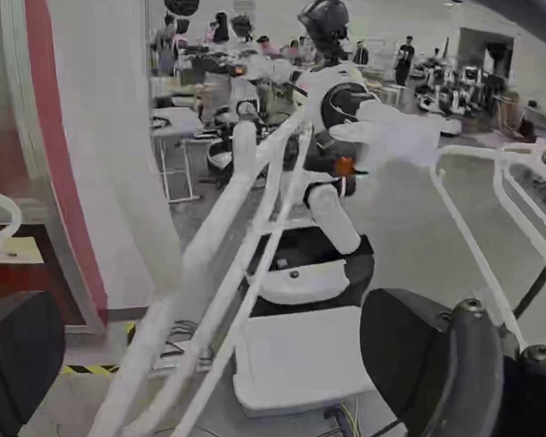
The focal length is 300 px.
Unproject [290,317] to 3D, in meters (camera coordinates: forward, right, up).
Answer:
(1.310, 0.087, -0.442)

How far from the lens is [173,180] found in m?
2.692

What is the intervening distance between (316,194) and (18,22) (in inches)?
49.29

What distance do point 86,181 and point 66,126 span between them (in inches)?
9.23

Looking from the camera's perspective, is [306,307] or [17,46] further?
[306,307]

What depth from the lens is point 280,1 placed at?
5.098 m

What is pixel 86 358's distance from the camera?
1203 mm

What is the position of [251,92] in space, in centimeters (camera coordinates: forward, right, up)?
(240.2, -15.9, 106.7)

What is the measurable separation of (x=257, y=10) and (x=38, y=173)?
19.713ft

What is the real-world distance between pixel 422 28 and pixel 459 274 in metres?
6.501

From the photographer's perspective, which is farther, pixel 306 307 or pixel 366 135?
pixel 306 307

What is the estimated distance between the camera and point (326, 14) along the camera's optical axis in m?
0.942

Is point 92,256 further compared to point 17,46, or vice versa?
point 92,256

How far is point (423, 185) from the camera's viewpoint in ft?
10.476

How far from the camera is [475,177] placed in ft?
11.350

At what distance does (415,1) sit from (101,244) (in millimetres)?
7909

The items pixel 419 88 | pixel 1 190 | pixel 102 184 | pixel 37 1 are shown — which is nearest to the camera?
pixel 37 1

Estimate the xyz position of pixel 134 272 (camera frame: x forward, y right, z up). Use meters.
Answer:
(1.295, -0.630, -0.277)

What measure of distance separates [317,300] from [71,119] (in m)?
1.305

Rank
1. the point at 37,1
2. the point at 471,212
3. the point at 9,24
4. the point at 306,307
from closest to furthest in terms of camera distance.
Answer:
the point at 9,24, the point at 37,1, the point at 306,307, the point at 471,212

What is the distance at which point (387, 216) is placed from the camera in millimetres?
2746

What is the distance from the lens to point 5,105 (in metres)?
0.517

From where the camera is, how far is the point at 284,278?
144.2 cm
